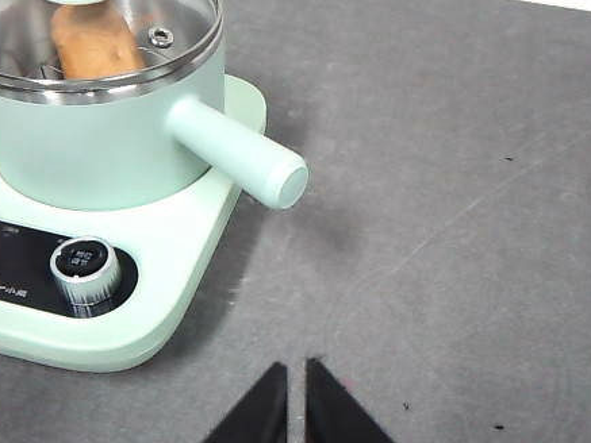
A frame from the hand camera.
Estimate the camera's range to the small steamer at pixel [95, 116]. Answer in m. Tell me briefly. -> I'd estimate 0.322 metres.
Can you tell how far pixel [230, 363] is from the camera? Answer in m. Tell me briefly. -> Looks like 0.367 metres.
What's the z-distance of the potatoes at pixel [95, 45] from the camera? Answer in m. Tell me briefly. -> Close to 0.351 metres.
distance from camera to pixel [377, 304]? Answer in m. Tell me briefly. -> Approximately 0.403 metres.
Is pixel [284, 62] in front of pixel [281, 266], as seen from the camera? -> no
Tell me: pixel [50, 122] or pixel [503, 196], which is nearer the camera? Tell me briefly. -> I'd say pixel [50, 122].
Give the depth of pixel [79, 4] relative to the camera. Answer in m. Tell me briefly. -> Close to 0.343 metres.
